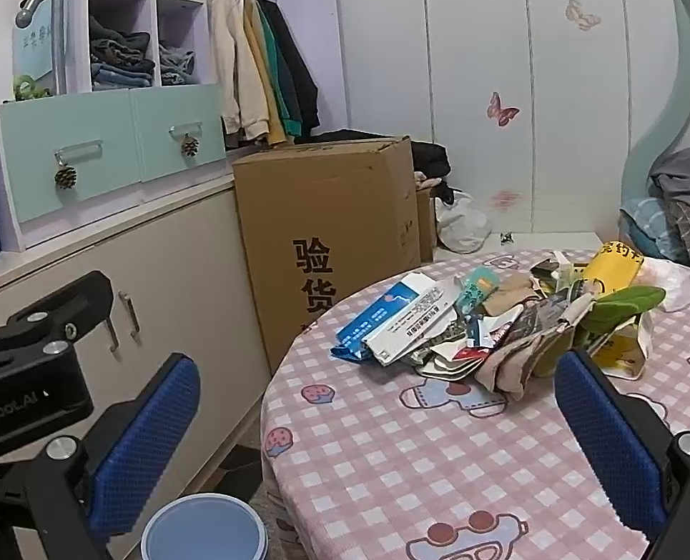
How do the spot near (681, 75) and the pink checked cloth near (483, 476) compare, which is closer to the camera? Answer: The pink checked cloth
Compute the depth of the spot at pixel (631, 453) in camera coordinates. Answer: 2.7 inches
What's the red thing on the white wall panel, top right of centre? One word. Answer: Butterfly
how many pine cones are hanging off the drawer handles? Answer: There are two pine cones hanging from the drawer handles.
In this picture, how far from the camera is the spot at pixel (317, 446)? Answer: 12.3 inches
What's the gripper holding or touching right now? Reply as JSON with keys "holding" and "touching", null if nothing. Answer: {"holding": null, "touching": null}
